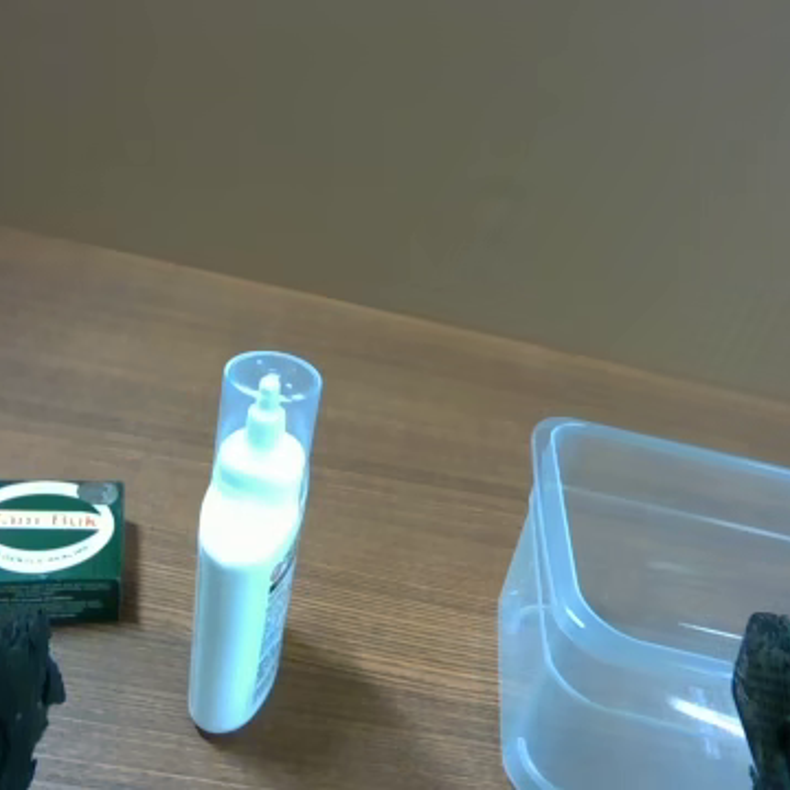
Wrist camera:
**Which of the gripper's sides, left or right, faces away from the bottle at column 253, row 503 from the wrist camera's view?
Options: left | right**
right

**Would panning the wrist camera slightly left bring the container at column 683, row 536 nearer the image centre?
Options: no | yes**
no

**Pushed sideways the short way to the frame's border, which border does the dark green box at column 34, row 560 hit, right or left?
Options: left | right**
left

